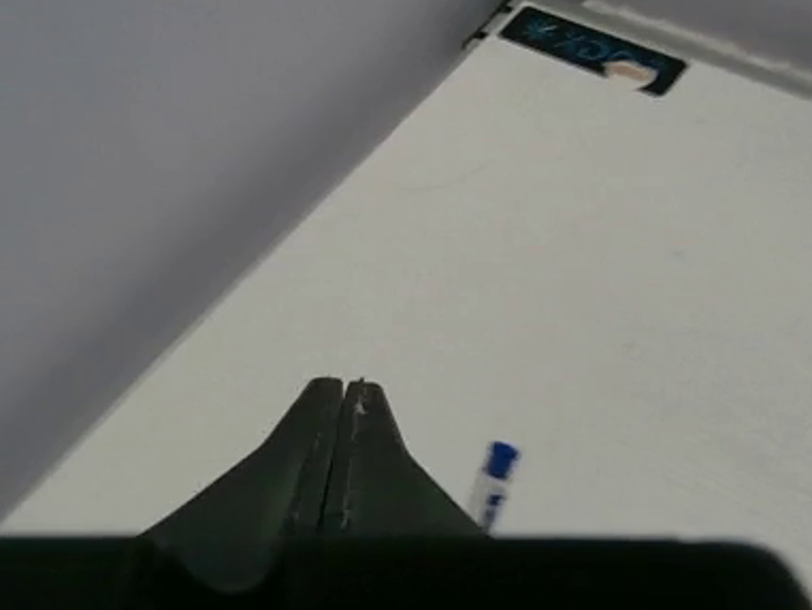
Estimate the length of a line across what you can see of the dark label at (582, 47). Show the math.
Actual size ≈ 10.7 cm
Edge pixels: (509, 21), (674, 80)
Apparent size = sqrt((674 - 509)^2 + (80 - 21)^2) = 175 px
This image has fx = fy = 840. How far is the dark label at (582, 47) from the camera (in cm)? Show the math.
Depth = focal length * actual size / apparent size = 840 * 10.7 / 175 = 51.4 cm
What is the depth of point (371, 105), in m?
0.508
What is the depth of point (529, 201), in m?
0.435
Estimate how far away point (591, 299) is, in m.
0.396
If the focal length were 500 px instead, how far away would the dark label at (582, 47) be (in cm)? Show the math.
Depth = focal length * actual size / apparent size = 500 * 10.7 / 175 = 30.6 cm
